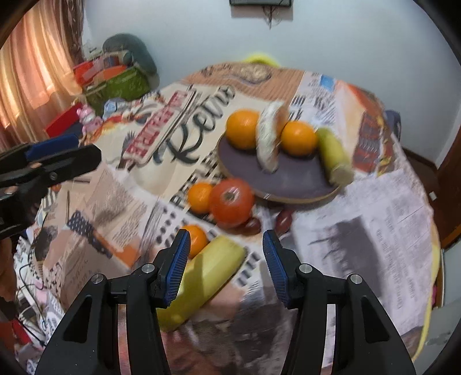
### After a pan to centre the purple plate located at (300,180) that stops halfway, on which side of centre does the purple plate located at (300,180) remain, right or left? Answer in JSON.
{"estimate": "right"}

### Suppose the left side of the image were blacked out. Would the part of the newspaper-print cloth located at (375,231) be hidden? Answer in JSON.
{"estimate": "no"}

